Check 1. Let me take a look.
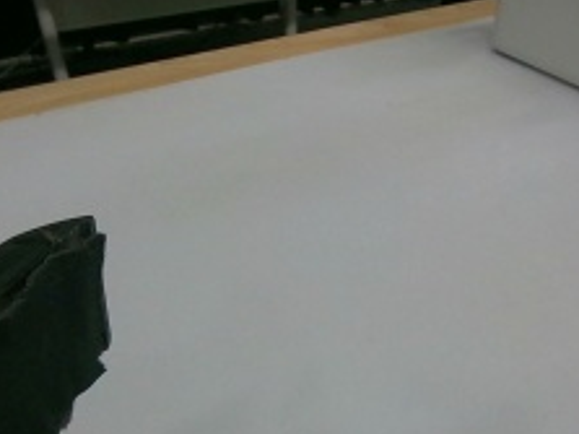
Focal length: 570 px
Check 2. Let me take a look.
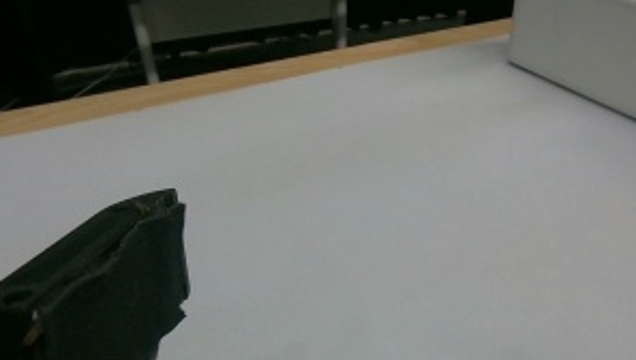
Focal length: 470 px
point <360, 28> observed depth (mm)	2475
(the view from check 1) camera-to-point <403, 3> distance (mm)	2552
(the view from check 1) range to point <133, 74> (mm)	511
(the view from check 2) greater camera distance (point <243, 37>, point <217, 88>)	point <243, 37>
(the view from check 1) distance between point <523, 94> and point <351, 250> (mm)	231
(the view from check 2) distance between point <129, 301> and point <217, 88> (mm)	448
